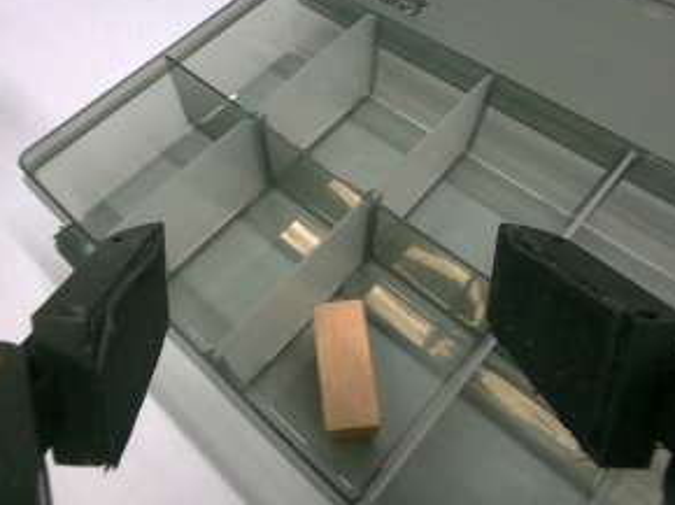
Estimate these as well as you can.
- I'm curious how wide the small wooden block at (345, 366) is. Reply in plain English.
- The width across the small wooden block at (345, 366) works out to 0.6 inches.
- How long is the small wooden block at (345, 366), measured along its longest visible side? Reply in plain English.
- At its longest, the small wooden block at (345, 366) measures roughly 1.5 inches.
